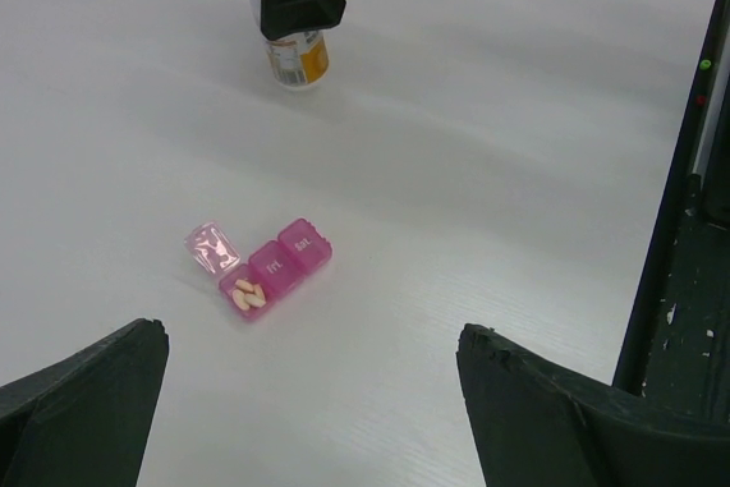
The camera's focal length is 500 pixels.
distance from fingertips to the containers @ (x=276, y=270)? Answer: about 23.1cm
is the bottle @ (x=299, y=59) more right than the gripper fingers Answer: no
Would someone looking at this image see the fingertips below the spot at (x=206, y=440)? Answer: no
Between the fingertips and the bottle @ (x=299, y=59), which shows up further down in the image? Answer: the fingertips
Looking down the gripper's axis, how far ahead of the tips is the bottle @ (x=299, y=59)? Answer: about 32.9cm
